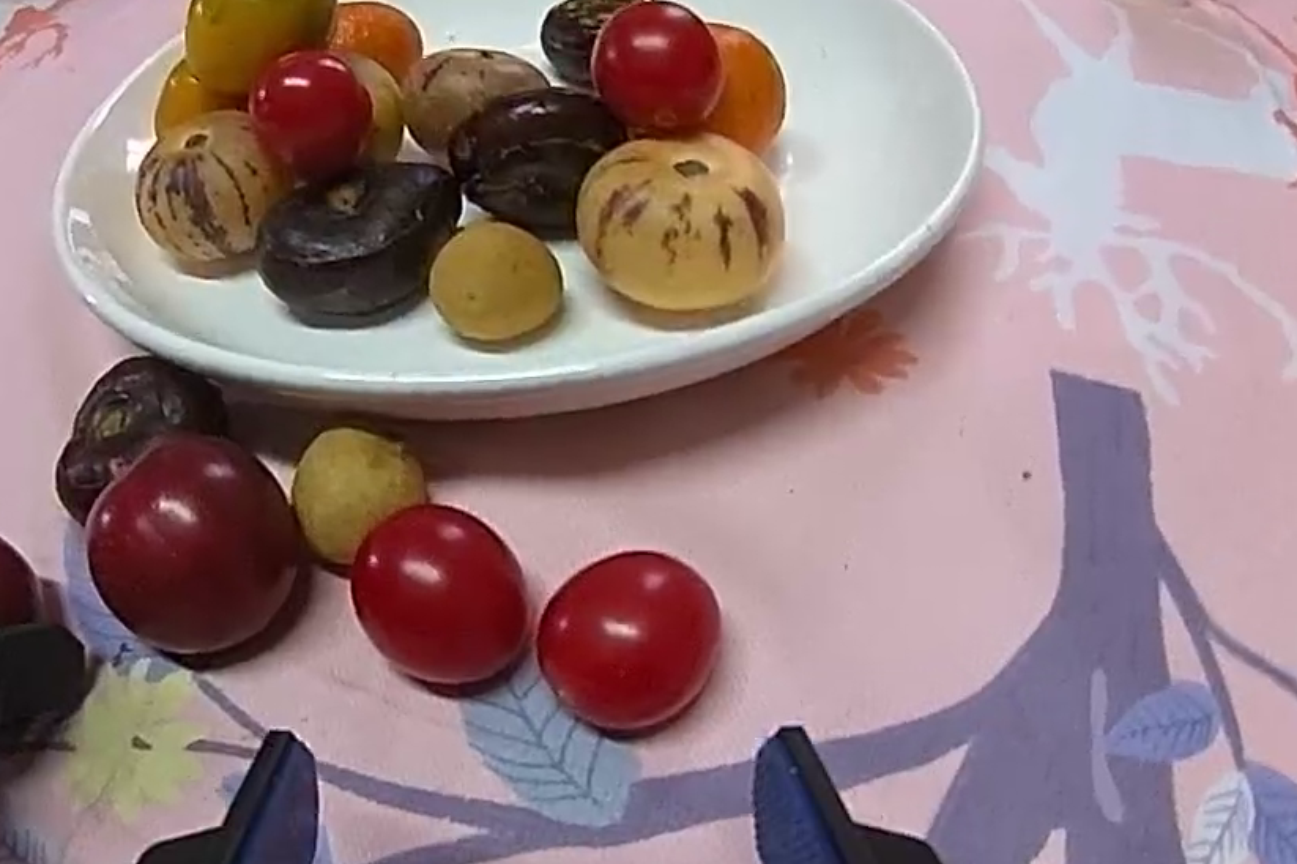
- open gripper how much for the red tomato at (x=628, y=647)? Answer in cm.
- It measures about 3.0 cm.
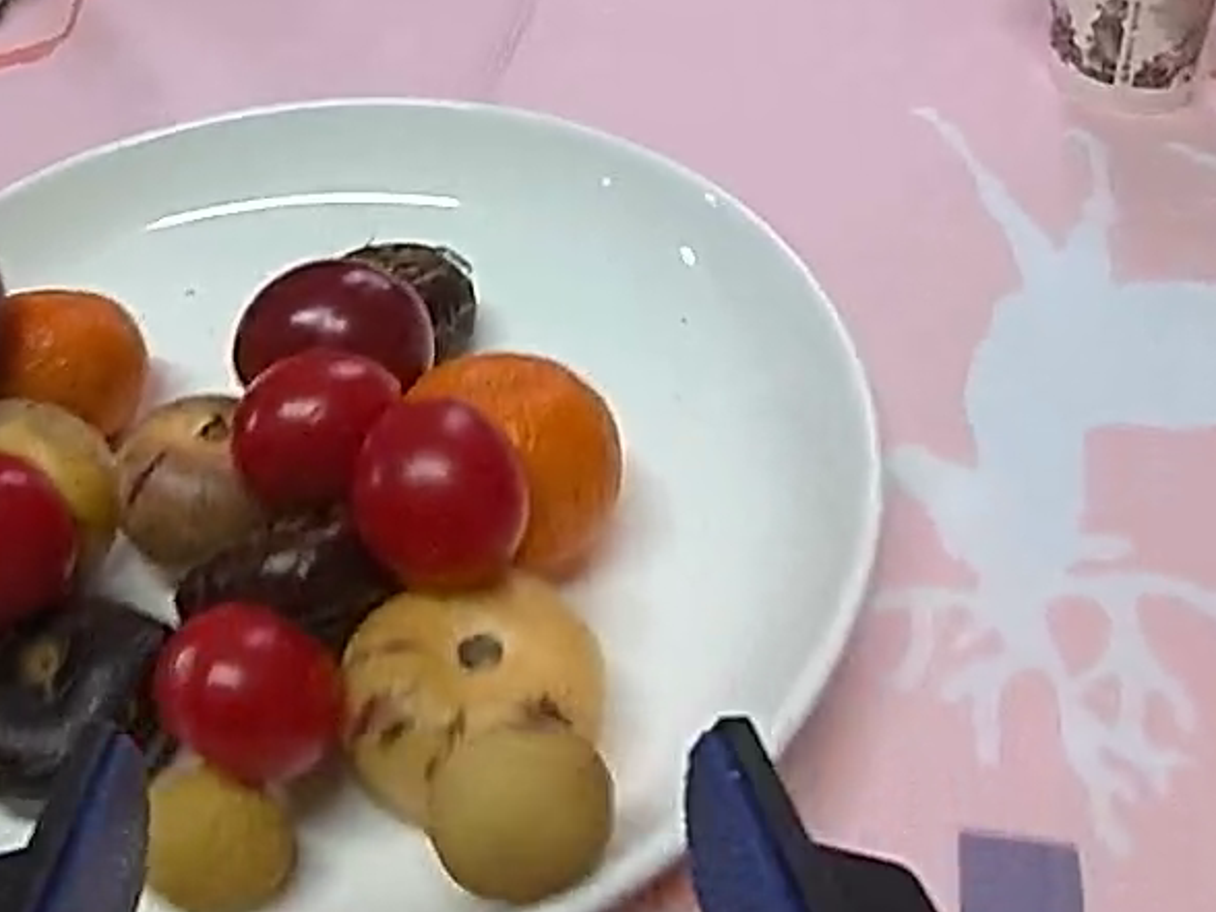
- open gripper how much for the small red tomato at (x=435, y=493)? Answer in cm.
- It measures about 2.9 cm.
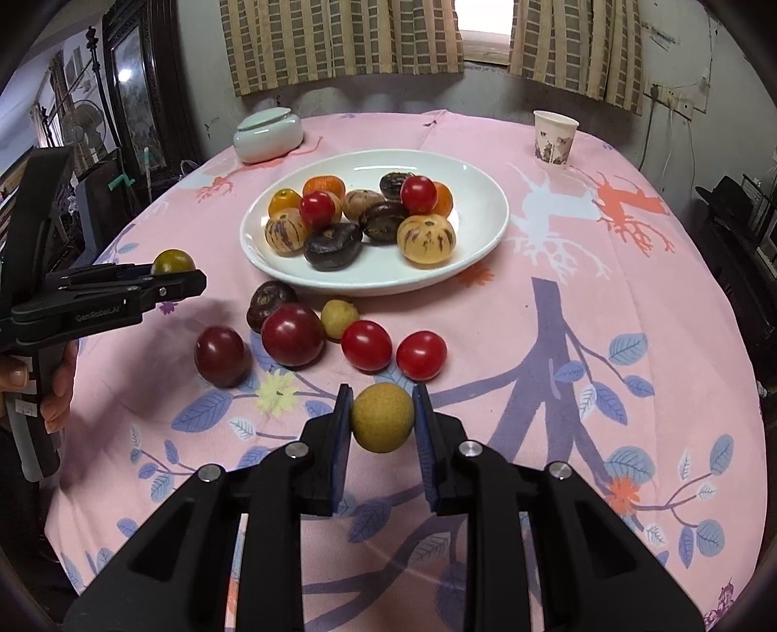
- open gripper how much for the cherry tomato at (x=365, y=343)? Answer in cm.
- It measures about 2.9 cm.
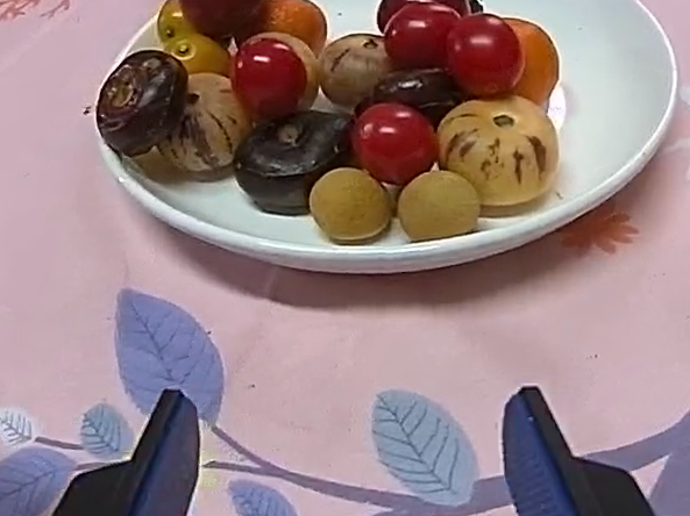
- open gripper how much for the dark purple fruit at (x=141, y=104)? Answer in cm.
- It measures about 4.2 cm.
